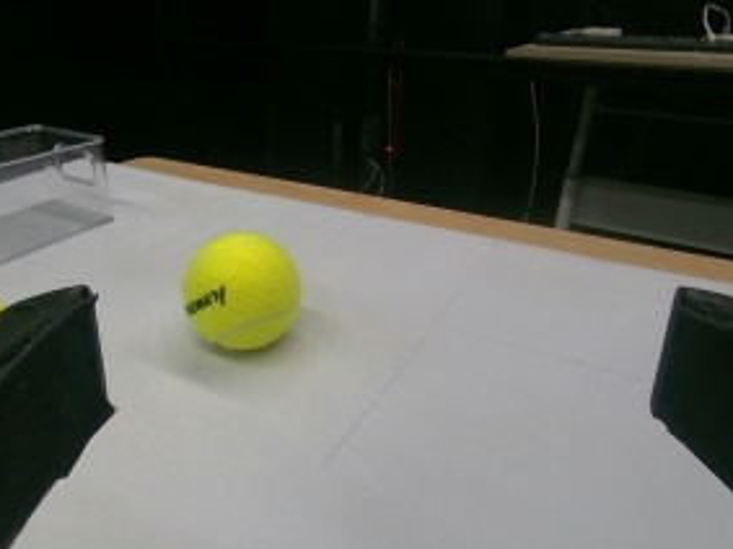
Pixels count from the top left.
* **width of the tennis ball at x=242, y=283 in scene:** 6.2 centimetres
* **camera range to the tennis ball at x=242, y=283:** 28.8 centimetres
